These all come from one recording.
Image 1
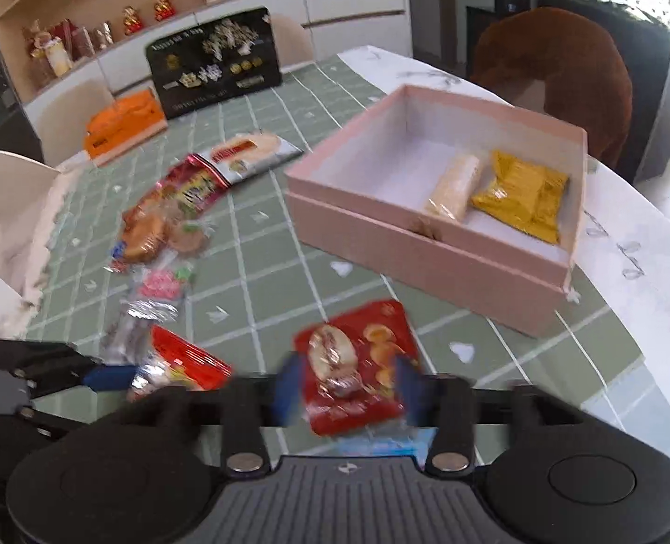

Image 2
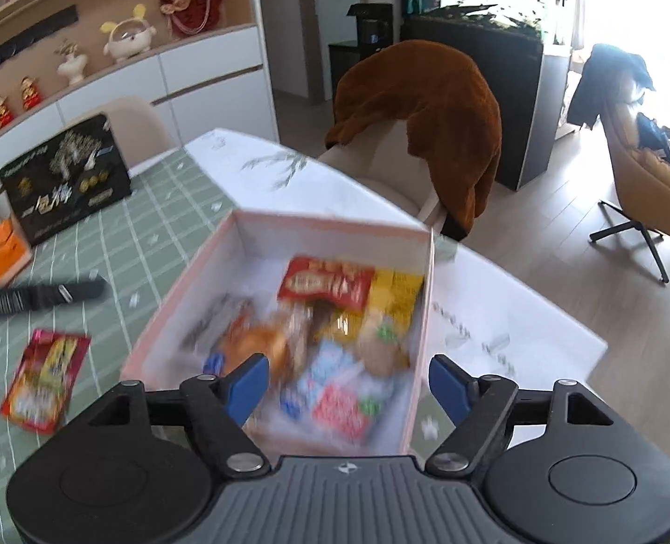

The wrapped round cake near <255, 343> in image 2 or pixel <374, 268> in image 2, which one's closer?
Looks like the wrapped round cake near <255, 343> in image 2.
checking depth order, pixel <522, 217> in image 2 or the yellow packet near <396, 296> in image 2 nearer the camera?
Should be the yellow packet near <396, 296> in image 2.
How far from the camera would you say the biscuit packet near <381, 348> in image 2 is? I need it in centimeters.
Depth: 24.9 cm.
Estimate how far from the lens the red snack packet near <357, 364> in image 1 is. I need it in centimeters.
It's roughly 18.4 cm from the lens.
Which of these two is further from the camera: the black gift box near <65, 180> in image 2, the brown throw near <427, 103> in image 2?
The brown throw is farther.
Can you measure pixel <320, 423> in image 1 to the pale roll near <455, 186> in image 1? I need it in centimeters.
About 20.8 cm, straight-line.
